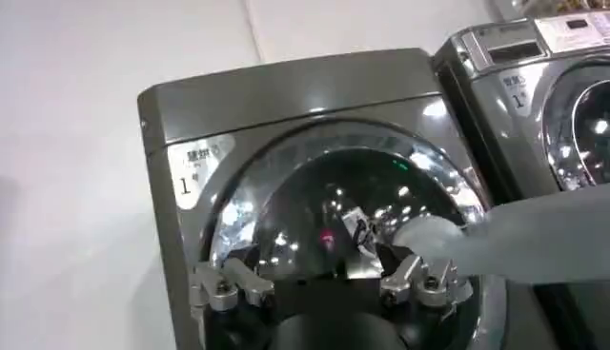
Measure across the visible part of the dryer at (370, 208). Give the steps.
Actual size ≈ 57.0 cm
Endpoints: (161, 240), (484, 191)
Size in the image = √((484 - 161)² + (240 - 191)²) = 327 px
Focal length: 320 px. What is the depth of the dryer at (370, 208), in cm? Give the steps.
Distance = focal length × actual size / size in the image = 320 × 57.0 / 327 = 55.8 cm
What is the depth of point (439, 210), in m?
0.59
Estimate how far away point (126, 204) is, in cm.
106.1
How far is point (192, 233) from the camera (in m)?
0.49
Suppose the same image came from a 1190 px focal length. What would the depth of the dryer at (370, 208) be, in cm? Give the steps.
Distance = focal length × actual size / size in the image = 1190 × 57.0 / 327 = 207.4 cm
